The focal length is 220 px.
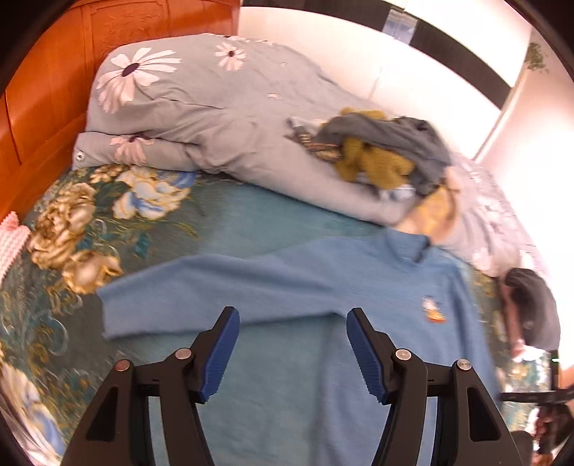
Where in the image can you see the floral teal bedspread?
[72, 222]

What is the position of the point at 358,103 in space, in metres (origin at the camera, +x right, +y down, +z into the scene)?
(0.338, -0.735, 0.879)

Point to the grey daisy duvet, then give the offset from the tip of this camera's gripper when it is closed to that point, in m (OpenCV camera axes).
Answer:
[201,108], offset (-0.182, -0.329, 0.224)

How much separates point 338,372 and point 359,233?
0.827 ft

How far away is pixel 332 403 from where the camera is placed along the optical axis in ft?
0.709

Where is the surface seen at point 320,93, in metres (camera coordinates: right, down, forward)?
(0.138, -0.726, 0.816)

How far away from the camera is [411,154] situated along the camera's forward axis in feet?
1.040

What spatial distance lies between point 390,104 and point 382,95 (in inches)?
3.38

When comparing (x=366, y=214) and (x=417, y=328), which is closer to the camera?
(x=417, y=328)

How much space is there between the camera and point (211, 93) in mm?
437

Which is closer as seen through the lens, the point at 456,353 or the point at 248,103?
the point at 456,353

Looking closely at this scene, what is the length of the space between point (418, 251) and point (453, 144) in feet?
5.185

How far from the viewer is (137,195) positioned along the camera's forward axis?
34.0 cm

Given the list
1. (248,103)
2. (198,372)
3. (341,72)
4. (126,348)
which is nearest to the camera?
(198,372)

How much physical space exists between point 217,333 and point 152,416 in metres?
0.211

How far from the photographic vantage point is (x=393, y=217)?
0.393m

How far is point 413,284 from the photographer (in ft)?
1.150

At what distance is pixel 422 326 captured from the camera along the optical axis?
304 millimetres

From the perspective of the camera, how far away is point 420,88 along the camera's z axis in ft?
3.272
